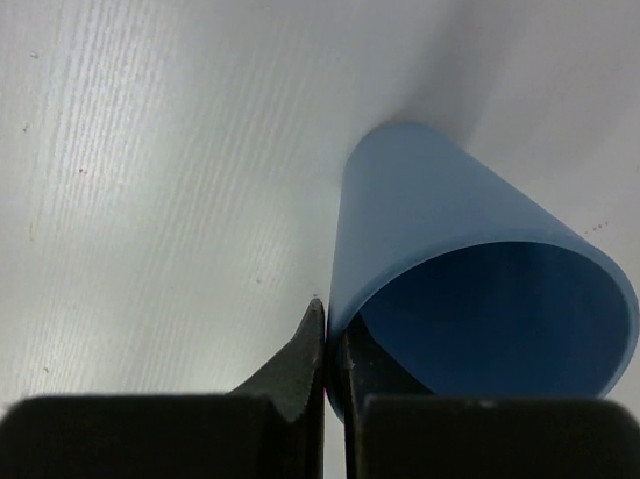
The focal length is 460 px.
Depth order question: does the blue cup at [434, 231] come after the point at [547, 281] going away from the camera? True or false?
False
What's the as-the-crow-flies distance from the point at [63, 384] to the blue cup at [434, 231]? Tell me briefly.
~27.8 centimeters
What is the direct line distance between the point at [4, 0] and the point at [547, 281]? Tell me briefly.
Around 24.0 centimeters.
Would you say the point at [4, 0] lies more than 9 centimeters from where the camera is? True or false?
True
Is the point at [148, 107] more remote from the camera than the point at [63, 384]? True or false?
False
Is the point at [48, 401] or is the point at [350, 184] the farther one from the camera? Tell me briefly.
That would be the point at [350, 184].
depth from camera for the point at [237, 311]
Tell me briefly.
Looks like 27.1 centimeters.
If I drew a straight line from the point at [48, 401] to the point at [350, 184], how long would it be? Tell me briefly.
I get 16.8 centimeters.
